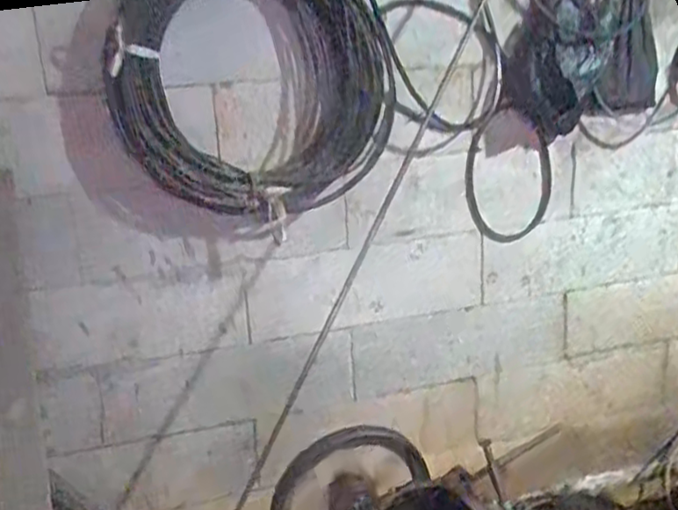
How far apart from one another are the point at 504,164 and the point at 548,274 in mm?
330

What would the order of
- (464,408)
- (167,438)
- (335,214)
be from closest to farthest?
(335,214) → (167,438) → (464,408)

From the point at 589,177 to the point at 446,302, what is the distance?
46.9 cm

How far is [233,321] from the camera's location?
166.4cm

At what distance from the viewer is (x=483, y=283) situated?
1731 mm

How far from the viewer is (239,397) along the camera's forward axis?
1.643m

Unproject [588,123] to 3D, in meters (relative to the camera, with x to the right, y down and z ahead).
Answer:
(0.598, -0.314, 1.666)

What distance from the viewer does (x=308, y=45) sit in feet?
4.365

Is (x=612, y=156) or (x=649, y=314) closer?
(x=612, y=156)

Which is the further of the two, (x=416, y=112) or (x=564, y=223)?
(x=564, y=223)

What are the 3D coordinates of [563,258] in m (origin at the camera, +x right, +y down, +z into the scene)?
(0.574, 0.010, 1.779)

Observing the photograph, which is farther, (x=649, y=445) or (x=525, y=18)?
(x=649, y=445)

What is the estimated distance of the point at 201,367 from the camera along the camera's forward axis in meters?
1.587

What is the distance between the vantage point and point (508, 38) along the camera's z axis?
60.19 inches

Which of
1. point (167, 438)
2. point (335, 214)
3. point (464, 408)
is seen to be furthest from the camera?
point (464, 408)

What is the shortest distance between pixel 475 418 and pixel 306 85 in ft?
3.325

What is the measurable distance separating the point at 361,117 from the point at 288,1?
288 millimetres

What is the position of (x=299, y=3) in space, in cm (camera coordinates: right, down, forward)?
(-7.3, -45.6, 126.5)

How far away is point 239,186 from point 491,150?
0.602 meters

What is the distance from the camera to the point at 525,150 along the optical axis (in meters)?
1.646

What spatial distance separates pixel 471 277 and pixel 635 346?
0.568 meters

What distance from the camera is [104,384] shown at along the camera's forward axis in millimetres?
1574

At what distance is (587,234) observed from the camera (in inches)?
69.58
